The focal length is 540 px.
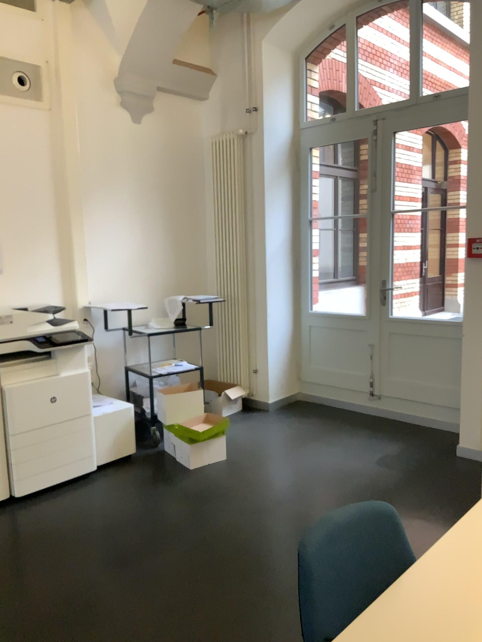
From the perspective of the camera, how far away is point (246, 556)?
2691 mm

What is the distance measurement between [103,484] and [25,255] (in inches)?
71.1

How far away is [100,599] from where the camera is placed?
7.85 ft

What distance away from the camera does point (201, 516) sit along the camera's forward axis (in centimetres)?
310

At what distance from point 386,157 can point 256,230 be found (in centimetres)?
129

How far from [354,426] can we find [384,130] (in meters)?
2.52

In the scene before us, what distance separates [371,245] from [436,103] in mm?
1235

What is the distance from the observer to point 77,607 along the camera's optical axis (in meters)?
2.35

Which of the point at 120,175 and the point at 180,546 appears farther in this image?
the point at 120,175

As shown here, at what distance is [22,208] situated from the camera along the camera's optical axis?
4.05m

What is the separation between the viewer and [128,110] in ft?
15.5

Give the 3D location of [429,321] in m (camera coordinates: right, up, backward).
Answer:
(1.58, -0.06, -4.49)

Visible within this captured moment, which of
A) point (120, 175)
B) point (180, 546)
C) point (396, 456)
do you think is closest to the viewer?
point (180, 546)

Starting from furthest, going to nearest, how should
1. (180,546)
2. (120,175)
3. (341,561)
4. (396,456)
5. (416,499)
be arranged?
(120,175)
(396,456)
(416,499)
(180,546)
(341,561)

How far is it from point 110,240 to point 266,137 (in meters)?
1.71

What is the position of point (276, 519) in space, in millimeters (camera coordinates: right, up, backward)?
(205, -1164, -3051)

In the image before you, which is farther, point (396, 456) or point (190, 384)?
point (190, 384)

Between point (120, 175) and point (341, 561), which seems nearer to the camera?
point (341, 561)

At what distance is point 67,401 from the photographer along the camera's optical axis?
359cm

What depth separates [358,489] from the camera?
11.2 ft

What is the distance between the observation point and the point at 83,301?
4.50 m

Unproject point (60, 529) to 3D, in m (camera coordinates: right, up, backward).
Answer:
(-1.00, -1.20, -2.99)

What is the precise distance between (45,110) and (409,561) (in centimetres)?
401
